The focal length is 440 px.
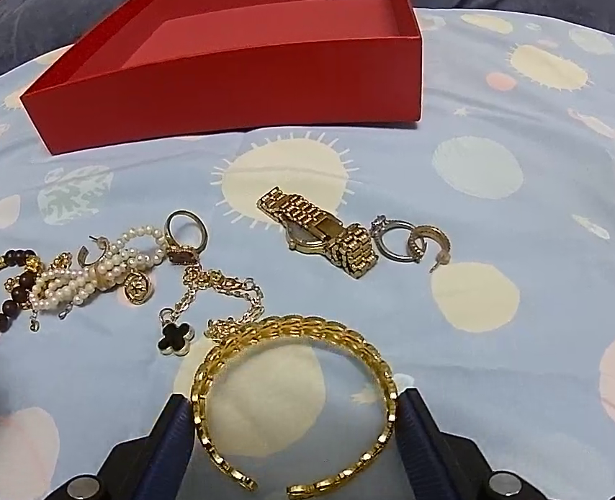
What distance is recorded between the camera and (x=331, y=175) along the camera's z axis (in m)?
0.21

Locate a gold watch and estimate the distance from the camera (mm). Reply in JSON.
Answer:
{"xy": [320, 238], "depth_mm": 178}

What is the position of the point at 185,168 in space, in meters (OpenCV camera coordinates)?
(-0.063, -0.043, 0.222)

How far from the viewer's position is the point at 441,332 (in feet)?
0.49

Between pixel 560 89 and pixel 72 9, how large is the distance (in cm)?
91.7

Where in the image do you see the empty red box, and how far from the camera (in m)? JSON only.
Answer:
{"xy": [233, 62], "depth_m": 0.208}

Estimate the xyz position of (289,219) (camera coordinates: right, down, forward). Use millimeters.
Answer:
(-7, -13, 189)

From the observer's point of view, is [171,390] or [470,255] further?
[470,255]

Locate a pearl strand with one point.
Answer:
(89,278)

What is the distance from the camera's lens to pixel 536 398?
12.8cm

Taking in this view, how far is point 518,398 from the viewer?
129 millimetres

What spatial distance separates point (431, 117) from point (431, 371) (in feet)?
0.50

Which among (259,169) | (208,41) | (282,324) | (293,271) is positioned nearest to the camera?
(282,324)

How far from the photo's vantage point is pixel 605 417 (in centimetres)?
11.8

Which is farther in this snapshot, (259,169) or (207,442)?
(259,169)

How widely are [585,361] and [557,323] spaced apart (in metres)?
0.02

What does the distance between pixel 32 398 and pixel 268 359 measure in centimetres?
9.8

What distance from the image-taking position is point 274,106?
22.7 cm

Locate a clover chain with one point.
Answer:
(212, 307)

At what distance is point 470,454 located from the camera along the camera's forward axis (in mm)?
81

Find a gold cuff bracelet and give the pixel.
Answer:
[291,393]

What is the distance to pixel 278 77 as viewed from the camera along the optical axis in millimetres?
213
